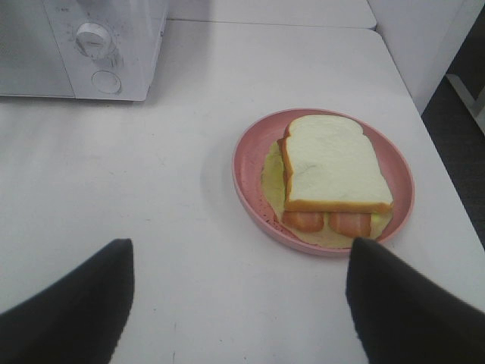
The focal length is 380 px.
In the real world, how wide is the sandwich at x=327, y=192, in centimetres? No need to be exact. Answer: Something like 13 cm.
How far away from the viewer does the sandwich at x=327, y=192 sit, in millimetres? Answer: Looks like 383 mm.
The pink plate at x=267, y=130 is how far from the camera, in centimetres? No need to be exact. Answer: I'd say 48 cm.
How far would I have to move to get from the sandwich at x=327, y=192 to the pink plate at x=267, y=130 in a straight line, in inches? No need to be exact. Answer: approx 5 in
